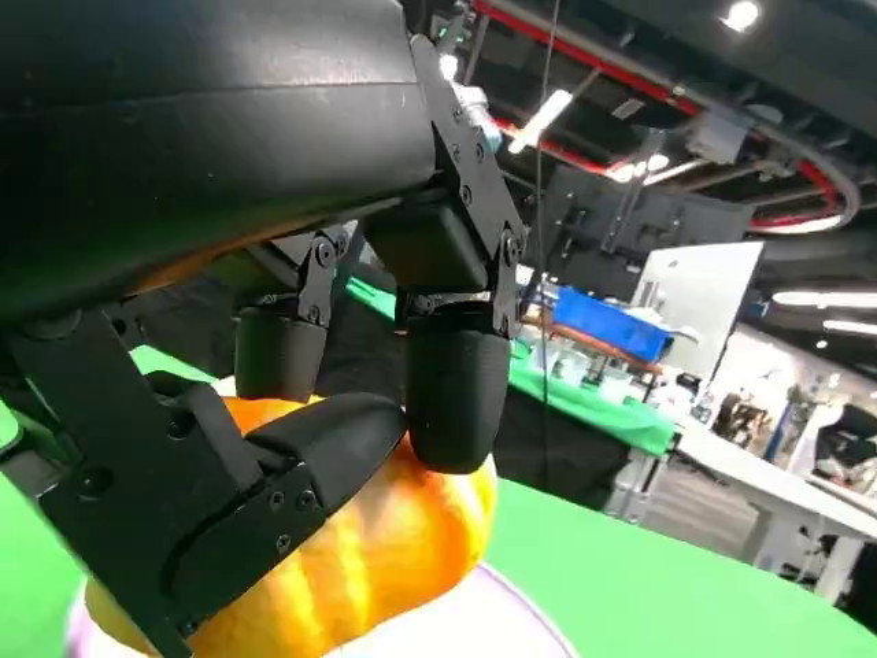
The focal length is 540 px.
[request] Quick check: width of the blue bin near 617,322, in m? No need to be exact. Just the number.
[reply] 0.07
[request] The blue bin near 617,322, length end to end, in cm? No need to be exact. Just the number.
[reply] 24
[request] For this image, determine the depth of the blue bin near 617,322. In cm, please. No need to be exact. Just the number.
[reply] 109
